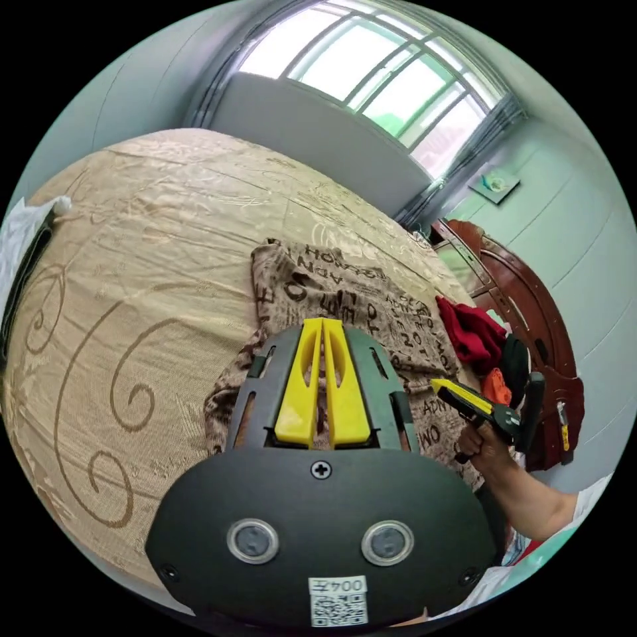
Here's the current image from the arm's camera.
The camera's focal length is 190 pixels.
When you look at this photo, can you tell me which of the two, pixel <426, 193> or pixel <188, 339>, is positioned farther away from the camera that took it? Pixel <426, 193>.
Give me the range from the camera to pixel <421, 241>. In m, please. Approx. 1.61 metres.
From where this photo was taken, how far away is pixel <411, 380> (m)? Approx. 0.35 metres.
